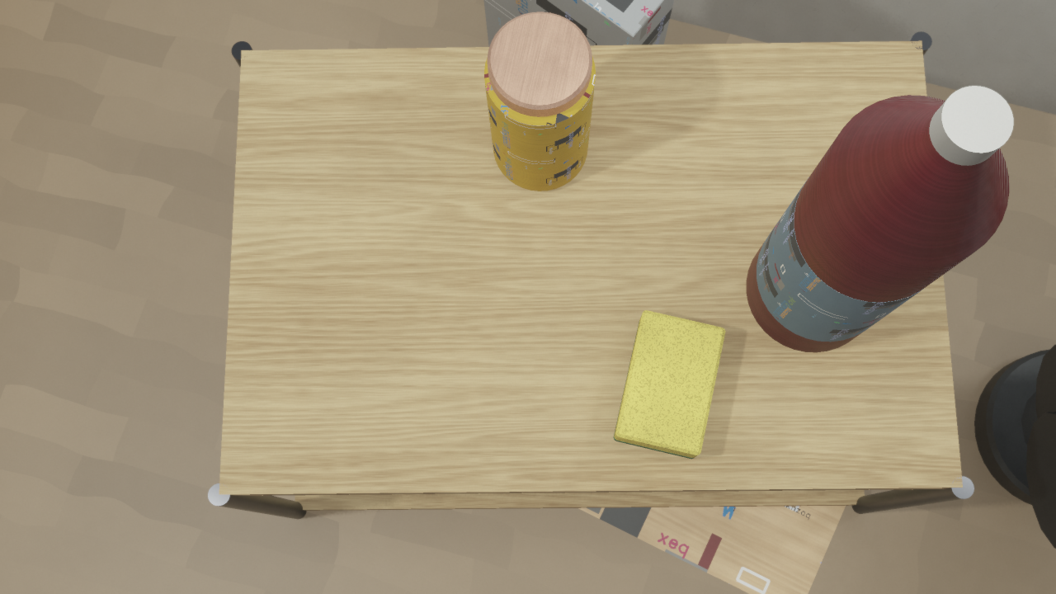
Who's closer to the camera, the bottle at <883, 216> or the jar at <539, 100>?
bottle
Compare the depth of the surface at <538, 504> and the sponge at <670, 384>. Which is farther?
surface at <538, 504>
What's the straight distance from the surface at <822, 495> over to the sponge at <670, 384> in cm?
31.5
